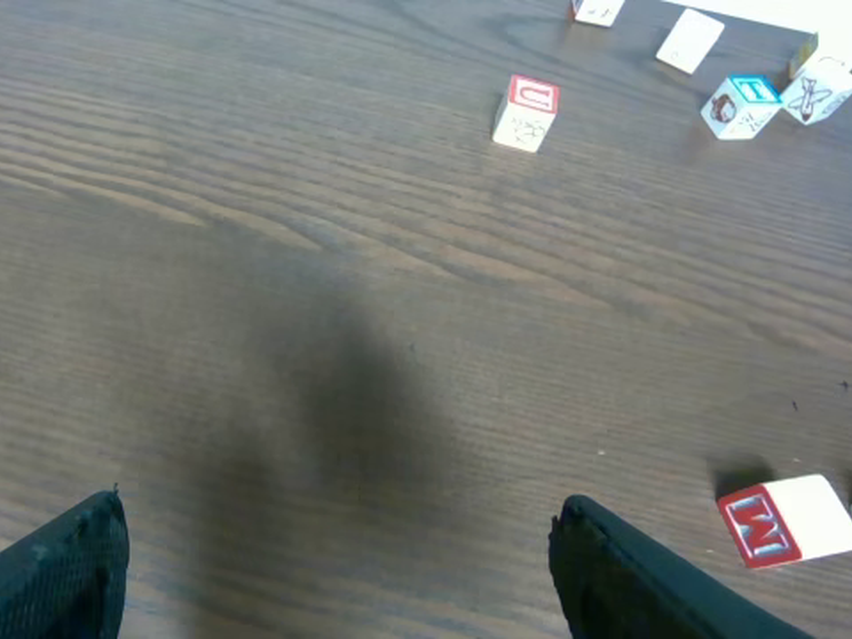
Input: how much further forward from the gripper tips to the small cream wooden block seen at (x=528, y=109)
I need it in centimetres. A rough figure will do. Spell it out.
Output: twenty-nine centimetres
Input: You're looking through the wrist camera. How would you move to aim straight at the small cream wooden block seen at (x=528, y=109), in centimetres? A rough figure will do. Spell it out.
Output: eleven centimetres to the right, then three centimetres up
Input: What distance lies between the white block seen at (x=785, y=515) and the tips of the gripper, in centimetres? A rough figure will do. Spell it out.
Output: twenty-three centimetres
